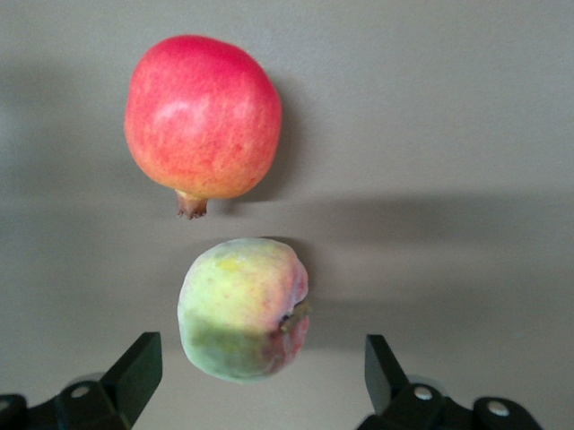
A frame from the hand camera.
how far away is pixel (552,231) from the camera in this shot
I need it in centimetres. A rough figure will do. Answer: 20 cm from the camera.
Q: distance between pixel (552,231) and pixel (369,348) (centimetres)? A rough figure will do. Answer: About 14 cm.
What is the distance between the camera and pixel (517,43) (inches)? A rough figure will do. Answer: It's roughly 7 in from the lens.
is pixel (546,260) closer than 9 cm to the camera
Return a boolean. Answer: false
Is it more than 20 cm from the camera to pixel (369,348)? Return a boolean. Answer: false
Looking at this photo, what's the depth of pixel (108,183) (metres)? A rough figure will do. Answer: Looks like 0.23 m.
